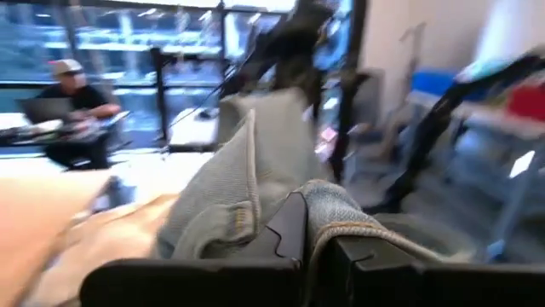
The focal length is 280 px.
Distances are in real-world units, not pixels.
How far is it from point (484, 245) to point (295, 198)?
264.6 cm

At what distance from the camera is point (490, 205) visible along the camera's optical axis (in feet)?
8.492

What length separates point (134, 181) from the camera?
1.147m

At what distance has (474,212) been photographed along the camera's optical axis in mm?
2479

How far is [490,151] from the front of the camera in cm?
261.2

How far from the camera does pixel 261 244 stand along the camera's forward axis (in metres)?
0.064

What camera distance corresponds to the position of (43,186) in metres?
1.023

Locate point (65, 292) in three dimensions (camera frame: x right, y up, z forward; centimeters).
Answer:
(-45.8, -29.7, 59.5)

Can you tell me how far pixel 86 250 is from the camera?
2.241 ft

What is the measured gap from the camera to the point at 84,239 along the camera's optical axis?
71.2cm

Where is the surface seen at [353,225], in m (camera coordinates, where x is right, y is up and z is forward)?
(0.021, -0.018, 0.074)

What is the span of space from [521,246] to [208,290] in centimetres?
284.3

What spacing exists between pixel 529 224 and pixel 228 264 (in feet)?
10.359

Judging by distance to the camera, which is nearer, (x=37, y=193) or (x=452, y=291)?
(x=452, y=291)

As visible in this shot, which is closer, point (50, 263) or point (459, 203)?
point (50, 263)

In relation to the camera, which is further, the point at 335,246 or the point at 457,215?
the point at 457,215

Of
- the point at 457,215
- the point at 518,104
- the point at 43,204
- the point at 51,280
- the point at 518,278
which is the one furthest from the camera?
the point at 457,215

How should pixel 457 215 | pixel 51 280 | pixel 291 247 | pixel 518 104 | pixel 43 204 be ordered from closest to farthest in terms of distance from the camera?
pixel 291 247 → pixel 51 280 → pixel 43 204 → pixel 518 104 → pixel 457 215

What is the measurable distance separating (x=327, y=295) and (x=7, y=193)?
1.318m

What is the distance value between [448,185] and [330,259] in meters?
3.415

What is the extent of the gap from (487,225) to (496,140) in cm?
82.7

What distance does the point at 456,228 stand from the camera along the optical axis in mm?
2266

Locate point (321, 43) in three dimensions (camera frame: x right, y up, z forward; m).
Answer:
(0.066, 0.162, 0.392)
